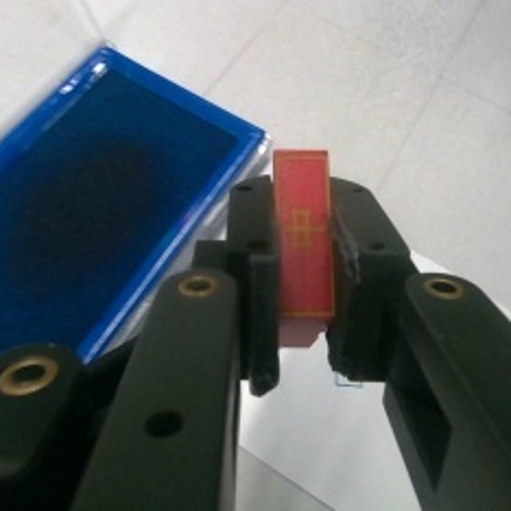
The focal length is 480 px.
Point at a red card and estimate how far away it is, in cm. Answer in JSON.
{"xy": [302, 167], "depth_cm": 10.7}
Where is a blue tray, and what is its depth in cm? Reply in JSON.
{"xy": [29, 260], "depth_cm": 16.4}
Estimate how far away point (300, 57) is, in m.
0.237
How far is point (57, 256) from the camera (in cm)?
16.6
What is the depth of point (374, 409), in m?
0.170
